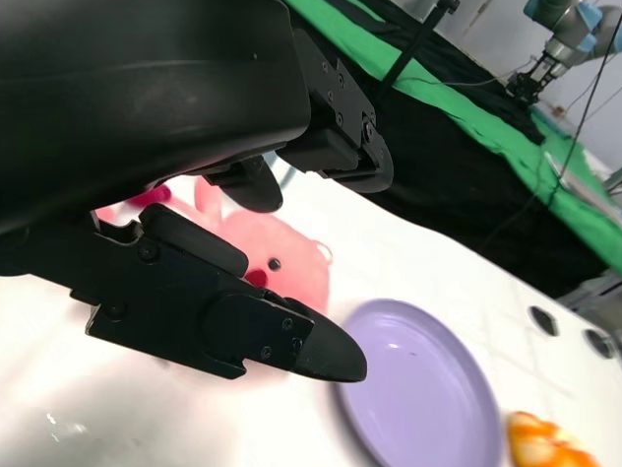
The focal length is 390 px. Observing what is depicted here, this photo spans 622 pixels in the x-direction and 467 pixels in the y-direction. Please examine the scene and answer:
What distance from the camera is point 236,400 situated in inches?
12.15

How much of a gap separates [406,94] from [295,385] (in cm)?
66.4

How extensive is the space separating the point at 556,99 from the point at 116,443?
1.903m

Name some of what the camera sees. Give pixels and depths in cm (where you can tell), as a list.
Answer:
- plate (419, 390): 40.7 cm
- doll (281, 258)

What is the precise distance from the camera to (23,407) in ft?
0.790

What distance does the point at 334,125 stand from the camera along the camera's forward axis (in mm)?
120

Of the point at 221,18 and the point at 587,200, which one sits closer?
the point at 221,18

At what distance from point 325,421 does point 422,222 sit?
2.273 feet

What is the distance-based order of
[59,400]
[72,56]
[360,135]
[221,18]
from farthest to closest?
[59,400] → [360,135] → [221,18] → [72,56]

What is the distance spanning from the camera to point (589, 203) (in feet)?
3.107

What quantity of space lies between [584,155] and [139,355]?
1.572 metres

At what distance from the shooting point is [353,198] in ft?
1.983

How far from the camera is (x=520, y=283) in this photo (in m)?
0.699

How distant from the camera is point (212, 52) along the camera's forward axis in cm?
6.8

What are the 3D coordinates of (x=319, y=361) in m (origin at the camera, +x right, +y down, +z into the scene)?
(0.002, 0.037, 0.113)

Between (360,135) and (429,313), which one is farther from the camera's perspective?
(429,313)

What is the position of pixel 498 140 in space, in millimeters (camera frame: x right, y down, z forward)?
(429, -213, 882)

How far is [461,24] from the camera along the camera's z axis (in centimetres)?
160.0
